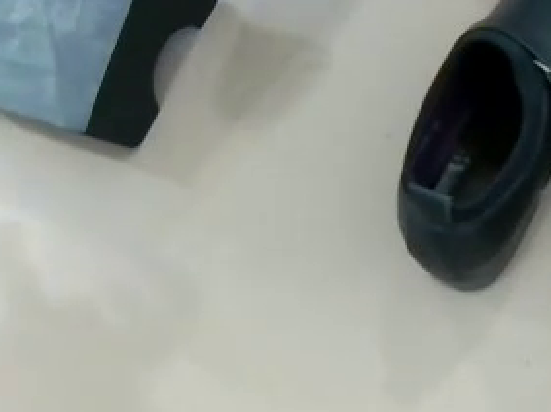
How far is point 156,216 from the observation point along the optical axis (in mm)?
540

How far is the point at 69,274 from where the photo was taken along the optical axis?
55.3 centimetres

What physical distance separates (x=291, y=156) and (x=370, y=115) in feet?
0.212

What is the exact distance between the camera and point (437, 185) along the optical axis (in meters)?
0.416

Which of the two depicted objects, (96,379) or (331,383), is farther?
(96,379)

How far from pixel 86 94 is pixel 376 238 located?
0.813ft

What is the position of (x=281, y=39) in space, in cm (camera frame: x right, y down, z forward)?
(0.3, -13.5, 56.1)

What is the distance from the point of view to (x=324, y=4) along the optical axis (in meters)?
0.560

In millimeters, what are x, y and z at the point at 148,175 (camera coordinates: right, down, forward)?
(-101, -25, 558)

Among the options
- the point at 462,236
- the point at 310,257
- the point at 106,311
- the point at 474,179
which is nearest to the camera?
the point at 462,236

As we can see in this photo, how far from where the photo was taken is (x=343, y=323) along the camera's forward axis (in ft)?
1.472

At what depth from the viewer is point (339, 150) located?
1.641 feet

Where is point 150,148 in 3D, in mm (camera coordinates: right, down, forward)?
(-101, -48, 569)

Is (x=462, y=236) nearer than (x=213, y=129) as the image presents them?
Yes

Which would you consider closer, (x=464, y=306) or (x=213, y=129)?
(x=464, y=306)

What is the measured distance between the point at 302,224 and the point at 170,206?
112mm

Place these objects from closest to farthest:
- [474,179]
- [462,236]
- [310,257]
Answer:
[462,236] < [474,179] < [310,257]

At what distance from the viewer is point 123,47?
531mm

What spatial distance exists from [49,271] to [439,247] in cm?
33.4

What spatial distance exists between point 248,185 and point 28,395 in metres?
0.240

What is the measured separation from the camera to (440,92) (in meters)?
0.389

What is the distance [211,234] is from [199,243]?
1.1 cm

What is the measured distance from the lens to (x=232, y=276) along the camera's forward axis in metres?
0.493
